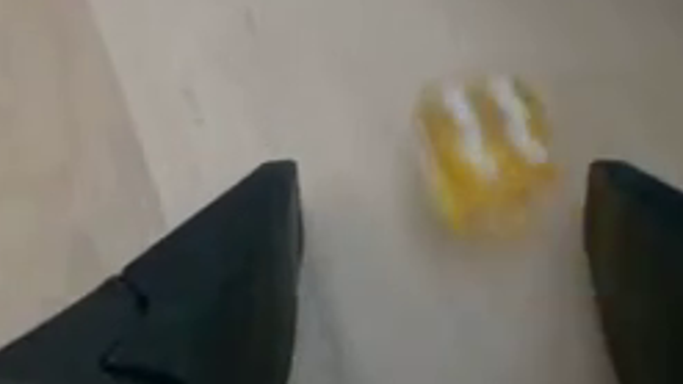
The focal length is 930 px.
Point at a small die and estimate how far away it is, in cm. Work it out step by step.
Position in the image: (479, 114)
Endpoints: (474, 81), (499, 231)
Span in pixels = √((499 - 474)² + (231 - 81)²) = 152 px
Actual span ≈ 2.0 cm
Distance from the camera = focal length × actual span / span in pixels = 930 × 2.0 / 152 = 12.2 cm
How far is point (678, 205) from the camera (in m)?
0.093
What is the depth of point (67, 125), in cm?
12.7
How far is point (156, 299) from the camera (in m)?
0.073
